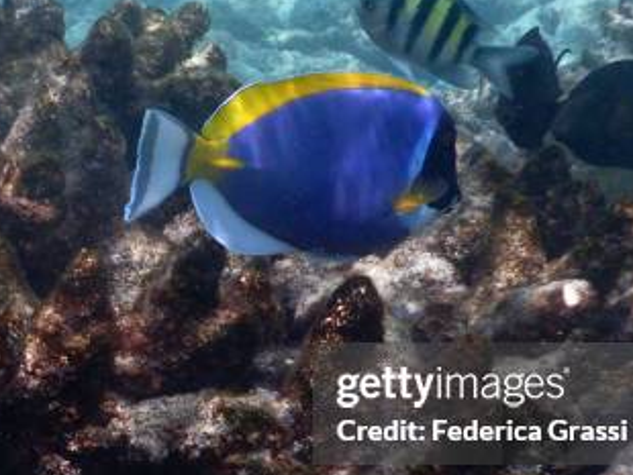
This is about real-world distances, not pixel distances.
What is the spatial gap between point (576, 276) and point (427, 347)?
1131mm

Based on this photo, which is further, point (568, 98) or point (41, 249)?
point (568, 98)

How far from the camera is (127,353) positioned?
3.58m

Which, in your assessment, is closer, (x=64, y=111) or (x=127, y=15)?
(x=64, y=111)

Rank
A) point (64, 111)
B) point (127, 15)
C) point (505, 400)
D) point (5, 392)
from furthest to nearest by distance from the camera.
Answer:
point (127, 15), point (64, 111), point (505, 400), point (5, 392)

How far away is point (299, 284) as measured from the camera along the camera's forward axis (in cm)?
448

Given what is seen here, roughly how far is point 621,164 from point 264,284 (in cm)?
299

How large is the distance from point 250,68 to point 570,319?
1361 centimetres

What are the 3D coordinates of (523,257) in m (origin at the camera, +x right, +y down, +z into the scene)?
(1.09, 0.11, 4.64)

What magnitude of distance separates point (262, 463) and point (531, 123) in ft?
10.4

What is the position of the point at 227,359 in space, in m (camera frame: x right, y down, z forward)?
(-0.40, 0.54, 3.65)

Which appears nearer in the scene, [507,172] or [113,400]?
[113,400]

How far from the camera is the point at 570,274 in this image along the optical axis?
4.44 metres

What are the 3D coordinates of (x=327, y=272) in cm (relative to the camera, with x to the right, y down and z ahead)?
(5, 19, 448)

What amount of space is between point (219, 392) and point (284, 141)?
181 centimetres

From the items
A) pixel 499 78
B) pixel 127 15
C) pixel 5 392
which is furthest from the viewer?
pixel 127 15

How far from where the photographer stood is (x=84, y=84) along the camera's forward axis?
539cm

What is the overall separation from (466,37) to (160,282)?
2.01 metres

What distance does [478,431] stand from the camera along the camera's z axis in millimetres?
3392

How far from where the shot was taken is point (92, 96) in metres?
5.78

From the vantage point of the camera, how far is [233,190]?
194 cm

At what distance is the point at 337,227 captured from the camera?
6.55 feet

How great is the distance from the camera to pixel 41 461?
3251 millimetres
